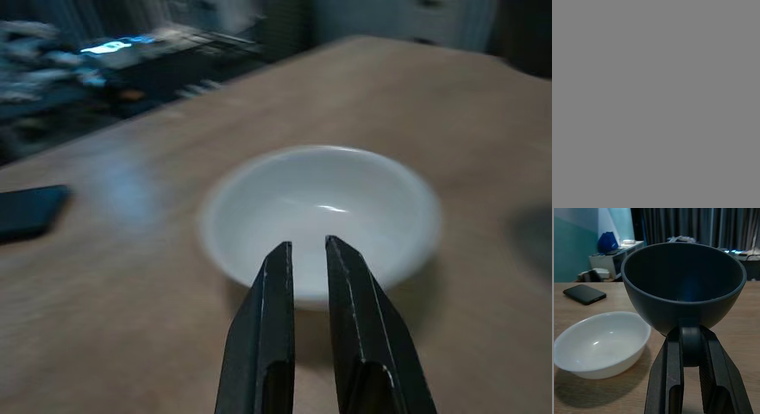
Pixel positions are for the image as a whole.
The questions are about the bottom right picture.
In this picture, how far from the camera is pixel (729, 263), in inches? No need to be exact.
5 in, roughly.
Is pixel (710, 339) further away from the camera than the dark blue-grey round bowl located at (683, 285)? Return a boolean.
false
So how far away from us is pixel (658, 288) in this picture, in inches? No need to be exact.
Estimated at 7 in.
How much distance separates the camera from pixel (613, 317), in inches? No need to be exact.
The depth is 13 in.
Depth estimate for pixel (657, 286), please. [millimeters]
It's roughly 167 mm from the lens.
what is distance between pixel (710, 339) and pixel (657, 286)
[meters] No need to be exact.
I get 0.09 m.
